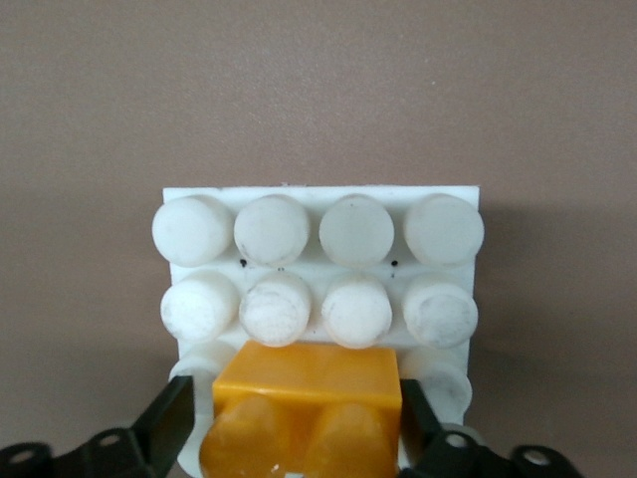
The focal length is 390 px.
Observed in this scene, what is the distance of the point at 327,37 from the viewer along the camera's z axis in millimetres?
147

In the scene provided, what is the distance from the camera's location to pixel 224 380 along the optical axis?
0.129 metres

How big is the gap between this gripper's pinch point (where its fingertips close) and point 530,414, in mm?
107

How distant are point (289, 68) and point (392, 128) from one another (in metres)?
0.047

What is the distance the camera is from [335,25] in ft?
0.479

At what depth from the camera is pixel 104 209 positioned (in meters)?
0.169

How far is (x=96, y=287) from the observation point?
17.7 cm

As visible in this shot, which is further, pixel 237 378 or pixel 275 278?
pixel 275 278

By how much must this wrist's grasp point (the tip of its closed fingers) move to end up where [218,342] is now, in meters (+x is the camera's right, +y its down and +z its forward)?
(-0.034, -0.020, 0.000)

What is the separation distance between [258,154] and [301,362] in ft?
0.278

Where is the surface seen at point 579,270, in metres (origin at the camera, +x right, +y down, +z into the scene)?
(0.107, 0.011, 0.159)

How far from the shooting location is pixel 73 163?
0.542ft

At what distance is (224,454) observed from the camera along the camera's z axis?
0.111 m

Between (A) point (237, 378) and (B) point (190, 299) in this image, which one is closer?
(A) point (237, 378)

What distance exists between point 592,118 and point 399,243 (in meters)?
0.087

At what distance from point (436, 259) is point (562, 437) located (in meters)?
0.112

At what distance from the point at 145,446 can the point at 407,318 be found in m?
0.098

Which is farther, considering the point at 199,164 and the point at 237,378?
the point at 199,164

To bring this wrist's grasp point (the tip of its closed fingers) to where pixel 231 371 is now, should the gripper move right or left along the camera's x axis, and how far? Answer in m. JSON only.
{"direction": "left", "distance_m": 0.021}

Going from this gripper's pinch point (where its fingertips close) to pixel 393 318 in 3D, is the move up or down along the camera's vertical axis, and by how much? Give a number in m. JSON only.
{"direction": "up", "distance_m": 0.031}

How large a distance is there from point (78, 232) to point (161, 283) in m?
0.043

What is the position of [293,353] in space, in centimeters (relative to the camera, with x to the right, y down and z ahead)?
(-1.1, 4.3, 15.3)

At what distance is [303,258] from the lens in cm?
16.0

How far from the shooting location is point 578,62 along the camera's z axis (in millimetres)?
143

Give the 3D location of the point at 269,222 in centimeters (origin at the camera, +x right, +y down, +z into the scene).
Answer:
(-2.0, -0.8, 14.5)
